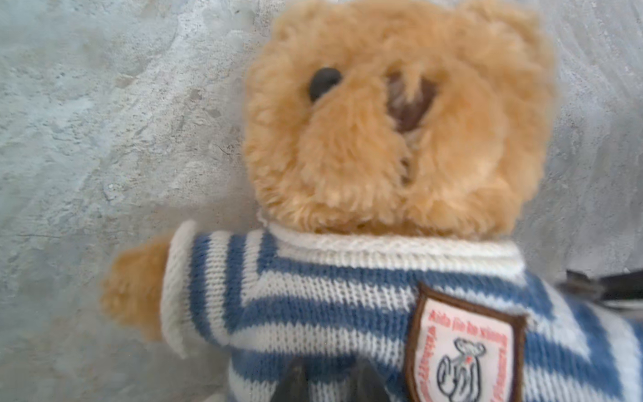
Operator: Say the depth of point x=542, y=325. [m] No need to be exact. Number only.
Robot: 0.09
Operator: Say the depth of the blue-and-white striped shirt located at x=332, y=295. [m] No need to be exact. Number only.
Robot: 0.10
Operator: Say the depth of point x=139, y=193. [m] No need to be exact. Number only.
Robot: 0.15
Operator: Say the depth of point x=321, y=363. [m] No need to be exact. Number only.
Robot: 0.10
